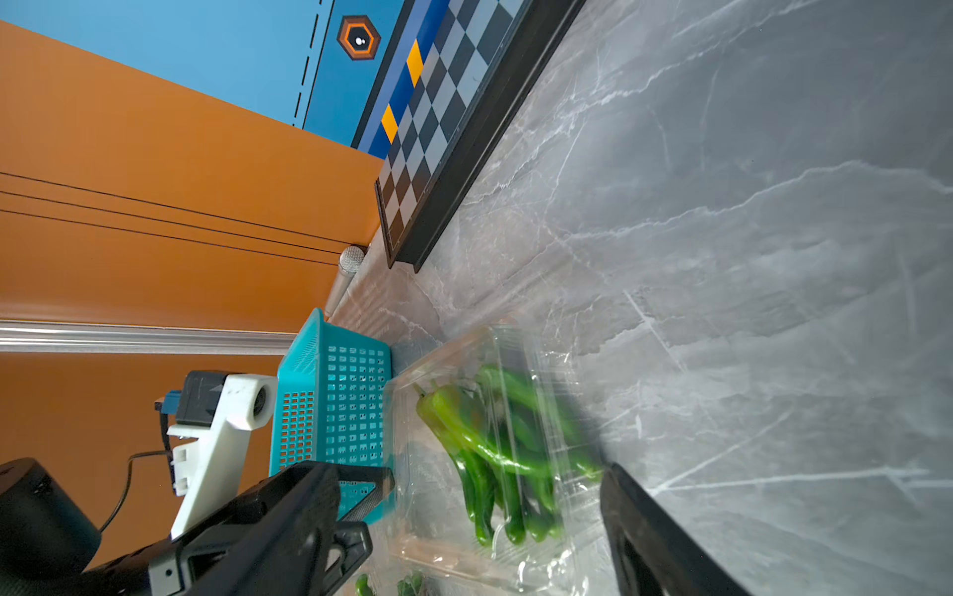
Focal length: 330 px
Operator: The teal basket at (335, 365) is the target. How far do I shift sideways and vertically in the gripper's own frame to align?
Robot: left 16.1 cm, then down 16.7 cm
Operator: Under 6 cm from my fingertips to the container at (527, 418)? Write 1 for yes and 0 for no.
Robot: 0
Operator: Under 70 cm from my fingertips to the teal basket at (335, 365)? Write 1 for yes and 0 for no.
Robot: 1
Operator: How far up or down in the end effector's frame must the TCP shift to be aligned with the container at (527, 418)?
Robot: down 8.4 cm
